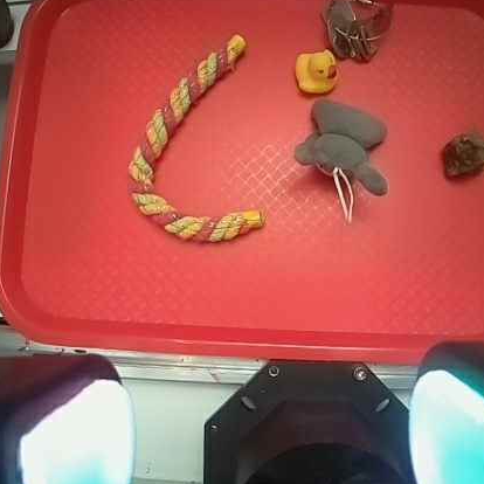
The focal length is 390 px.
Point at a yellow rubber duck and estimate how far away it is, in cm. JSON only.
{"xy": [315, 70], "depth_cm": 28.3}
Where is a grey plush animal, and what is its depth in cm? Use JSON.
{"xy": [341, 140], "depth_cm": 25.7}
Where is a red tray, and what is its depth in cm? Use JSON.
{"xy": [255, 304], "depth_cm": 28.0}
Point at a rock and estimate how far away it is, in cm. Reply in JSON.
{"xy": [467, 152], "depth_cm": 26.6}
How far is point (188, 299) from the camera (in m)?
0.281
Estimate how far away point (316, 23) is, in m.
0.301
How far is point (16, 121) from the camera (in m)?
0.291
